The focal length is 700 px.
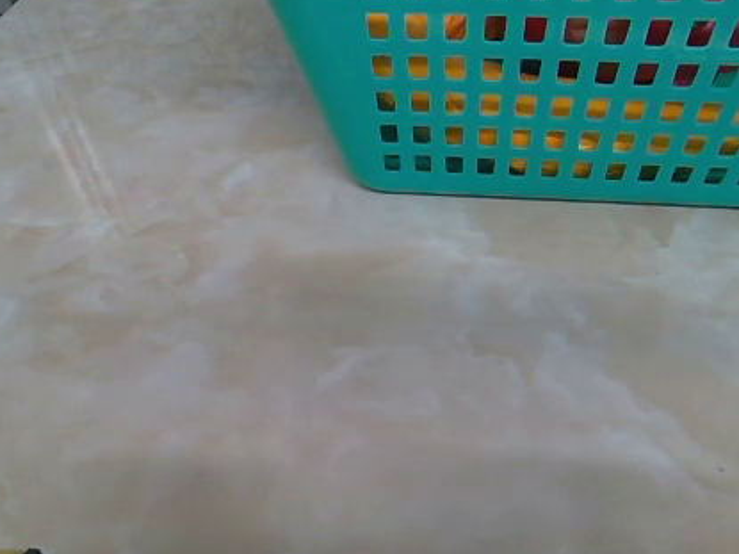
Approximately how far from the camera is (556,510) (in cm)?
16.9

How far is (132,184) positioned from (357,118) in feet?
0.335

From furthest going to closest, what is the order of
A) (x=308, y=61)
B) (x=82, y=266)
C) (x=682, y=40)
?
(x=82, y=266) → (x=308, y=61) → (x=682, y=40)

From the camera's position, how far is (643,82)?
7.92 inches

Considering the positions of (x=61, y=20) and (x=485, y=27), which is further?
(x=61, y=20)

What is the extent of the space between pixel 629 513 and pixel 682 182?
0.119 meters

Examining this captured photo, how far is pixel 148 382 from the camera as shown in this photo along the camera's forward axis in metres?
0.207

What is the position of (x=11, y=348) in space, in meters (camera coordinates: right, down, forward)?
(-0.112, 0.023, 0.220)

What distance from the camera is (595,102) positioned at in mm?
211

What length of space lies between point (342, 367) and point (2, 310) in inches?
4.62

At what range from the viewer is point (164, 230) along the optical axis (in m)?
0.256

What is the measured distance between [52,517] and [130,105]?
0.200 metres

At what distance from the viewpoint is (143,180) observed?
0.279 m

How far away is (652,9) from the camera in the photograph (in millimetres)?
178

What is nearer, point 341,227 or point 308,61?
point 308,61

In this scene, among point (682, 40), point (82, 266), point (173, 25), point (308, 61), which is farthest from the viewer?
point (173, 25)

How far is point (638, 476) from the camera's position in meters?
0.174

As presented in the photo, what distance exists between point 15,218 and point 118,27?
15.3 centimetres

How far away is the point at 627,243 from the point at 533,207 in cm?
3.5

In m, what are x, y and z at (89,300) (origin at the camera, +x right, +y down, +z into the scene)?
(-0.092, 0.008, 0.233)

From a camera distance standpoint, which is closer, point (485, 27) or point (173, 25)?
point (485, 27)

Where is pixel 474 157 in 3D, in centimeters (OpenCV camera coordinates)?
(3.5, -3.9, 23.6)

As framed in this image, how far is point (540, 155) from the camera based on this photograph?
0.759ft
